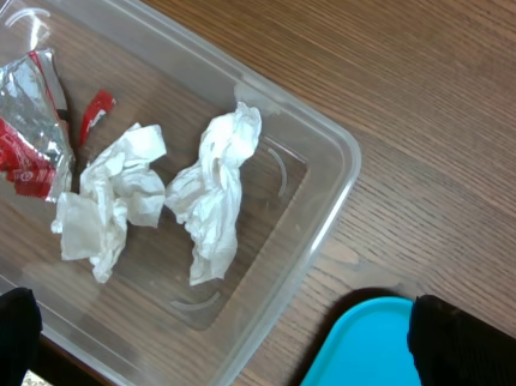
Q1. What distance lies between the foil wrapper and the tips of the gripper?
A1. Around 29.0 cm

